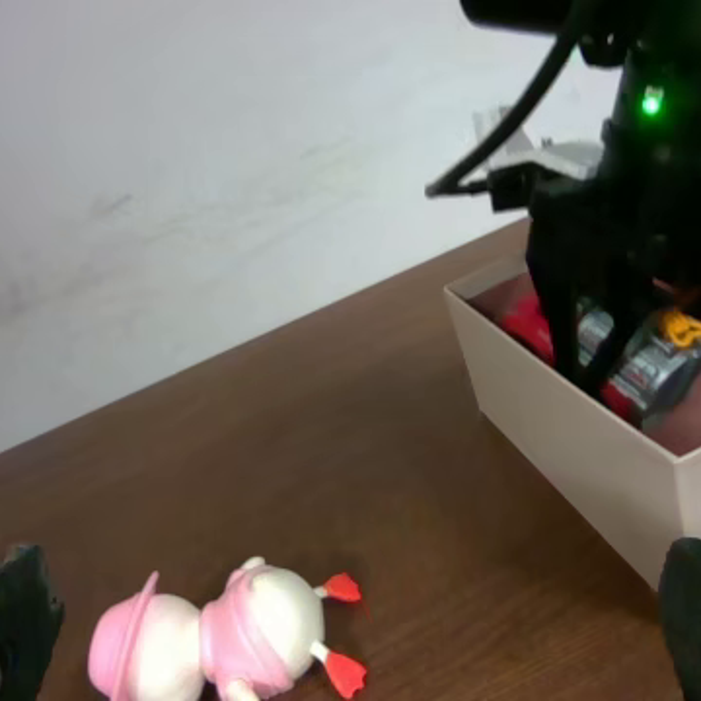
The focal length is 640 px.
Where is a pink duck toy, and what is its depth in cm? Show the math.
Location: (242, 645)
Opposite edges: (93, 632), (321, 627)
Size in the image = √((321 − 93)² + (632 − 627)²) = 228 px
True size ≈ 10.3 cm
Distance = focal length × true size / size in the image = 640 × 10.3 / 228 = 28.9 cm
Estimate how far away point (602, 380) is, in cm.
29.9
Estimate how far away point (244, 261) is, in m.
0.604
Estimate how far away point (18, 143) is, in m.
0.515
